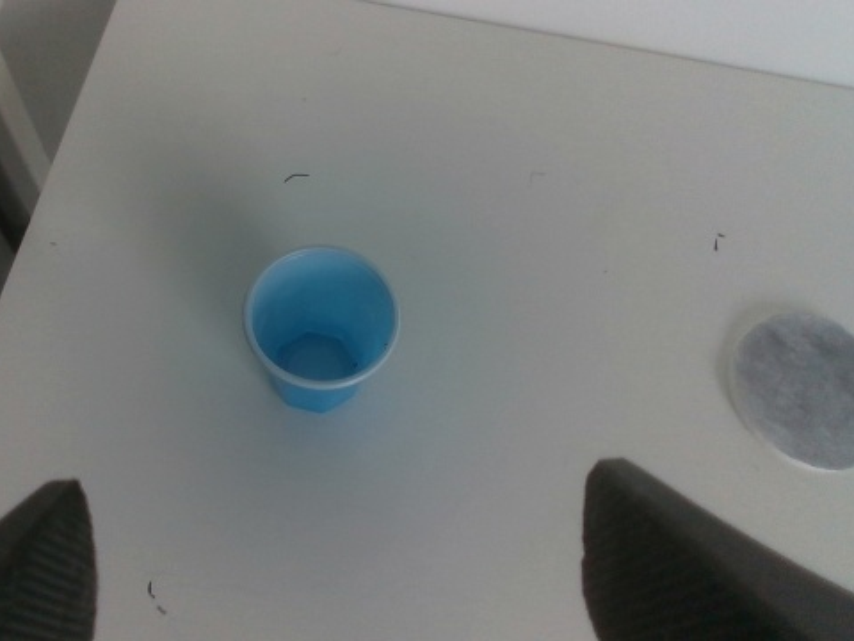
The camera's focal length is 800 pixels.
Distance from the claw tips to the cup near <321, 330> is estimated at 0.32 m.
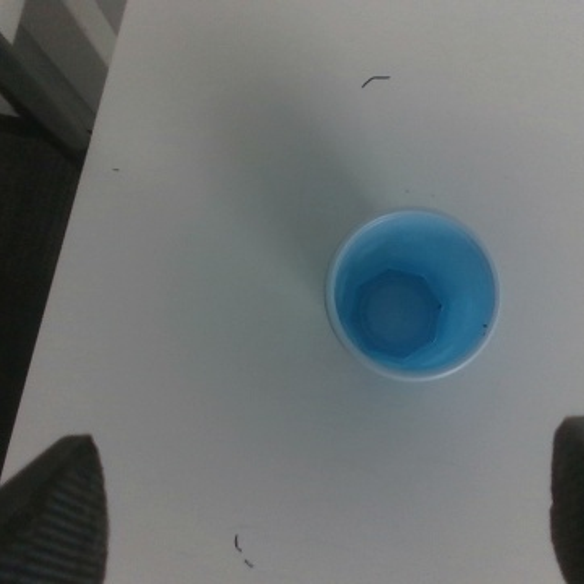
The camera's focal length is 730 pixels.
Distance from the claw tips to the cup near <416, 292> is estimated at 0.27 m.
